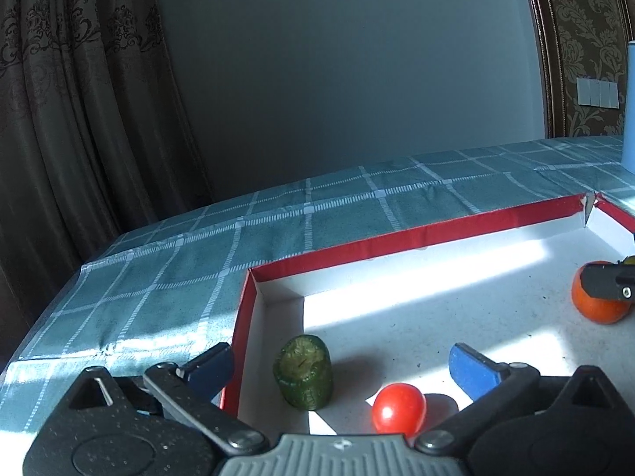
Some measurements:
Input: I need the width of the green chunk. Give it in millimetres.
Output: About 30 millimeters
Input: Checking: how far is the green chunk from my camera right now (millimetres)?
Output: About 158 millimeters
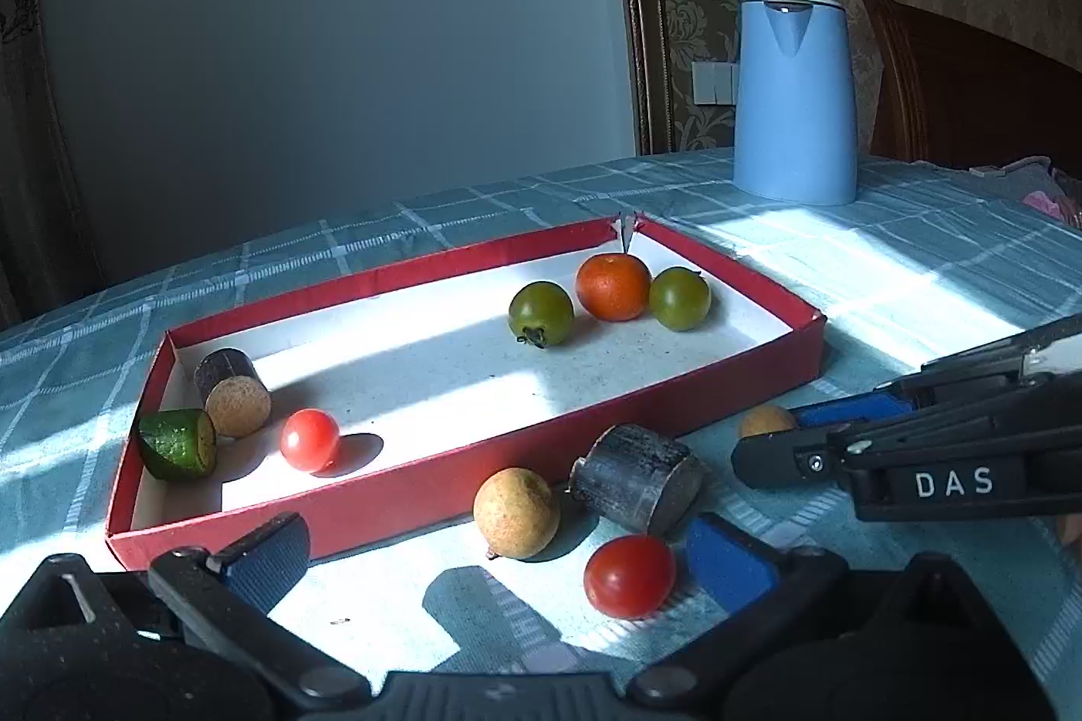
Input: I need the width of the tan longan. Give it in millimetres.
Output: About 28 millimeters
Input: Checking: how far is the tan longan from my camera right now (millimetres)?
Output: About 180 millimeters
